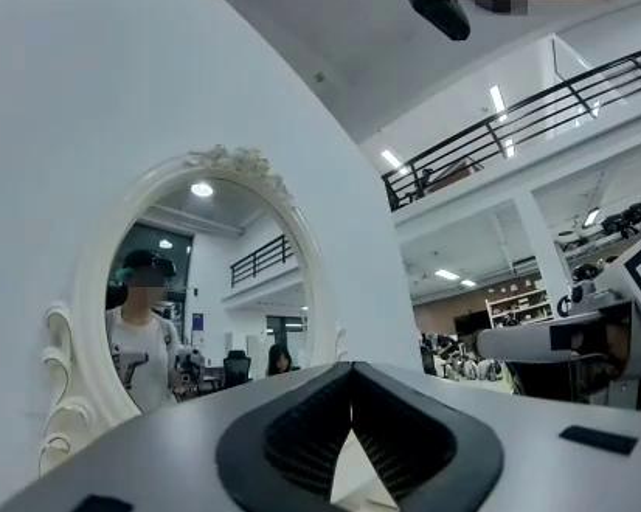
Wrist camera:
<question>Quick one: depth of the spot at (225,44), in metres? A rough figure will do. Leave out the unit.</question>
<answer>0.66</answer>
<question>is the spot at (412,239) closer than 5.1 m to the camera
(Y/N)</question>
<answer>Y</answer>
